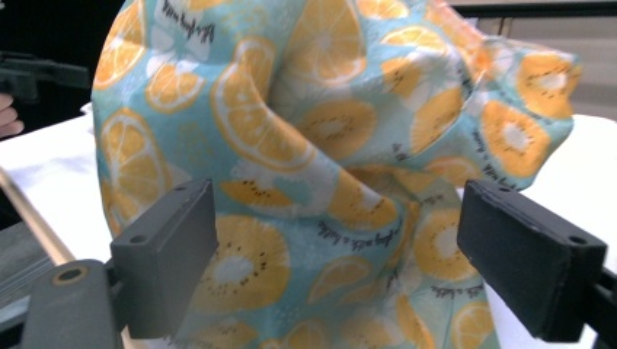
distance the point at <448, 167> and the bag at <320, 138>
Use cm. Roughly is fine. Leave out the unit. 8
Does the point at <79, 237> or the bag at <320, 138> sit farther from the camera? point at <79, 237>
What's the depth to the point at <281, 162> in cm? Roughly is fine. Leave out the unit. 14
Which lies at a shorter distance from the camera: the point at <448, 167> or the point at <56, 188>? point at <448, 167>
